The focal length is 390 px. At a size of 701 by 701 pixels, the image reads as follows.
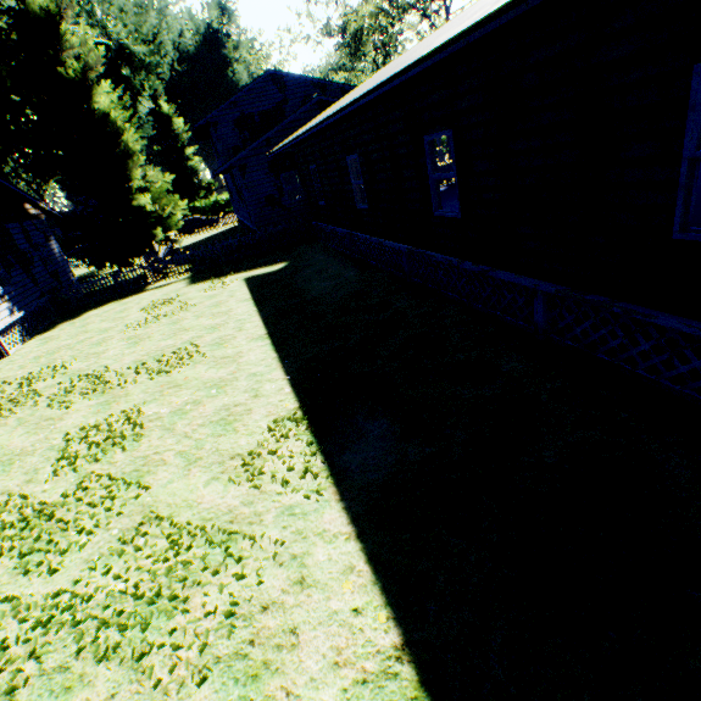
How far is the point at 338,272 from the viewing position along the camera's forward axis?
45.8ft

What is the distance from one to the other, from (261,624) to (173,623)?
0.89 metres

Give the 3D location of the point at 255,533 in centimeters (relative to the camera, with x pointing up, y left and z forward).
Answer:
(-212, 112, 453)

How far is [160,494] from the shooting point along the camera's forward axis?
5.50 m

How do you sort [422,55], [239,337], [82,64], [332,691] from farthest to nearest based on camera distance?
[82,64] → [239,337] → [422,55] → [332,691]

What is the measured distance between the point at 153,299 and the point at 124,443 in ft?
39.5

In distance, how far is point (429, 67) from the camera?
5.28 meters

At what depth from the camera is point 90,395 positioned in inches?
362

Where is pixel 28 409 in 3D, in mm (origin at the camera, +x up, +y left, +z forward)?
(-1419, 7871, 9333)

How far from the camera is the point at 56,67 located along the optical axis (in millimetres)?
17924

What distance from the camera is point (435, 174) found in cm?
807

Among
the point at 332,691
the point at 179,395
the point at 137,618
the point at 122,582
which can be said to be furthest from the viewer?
the point at 179,395

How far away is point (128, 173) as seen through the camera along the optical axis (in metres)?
21.6

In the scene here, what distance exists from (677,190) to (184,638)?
6.58 m

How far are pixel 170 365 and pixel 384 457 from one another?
22.6ft

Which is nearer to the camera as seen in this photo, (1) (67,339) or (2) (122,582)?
(2) (122,582)

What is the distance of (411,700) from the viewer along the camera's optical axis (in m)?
2.89

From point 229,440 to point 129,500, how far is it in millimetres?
1576

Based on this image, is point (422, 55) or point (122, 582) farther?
point (422, 55)

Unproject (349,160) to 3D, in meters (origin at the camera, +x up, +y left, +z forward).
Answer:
(6.06, 0.07, 12.33)

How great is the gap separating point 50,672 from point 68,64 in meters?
24.5

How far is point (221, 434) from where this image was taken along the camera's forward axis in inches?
255

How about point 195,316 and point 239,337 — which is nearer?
point 239,337
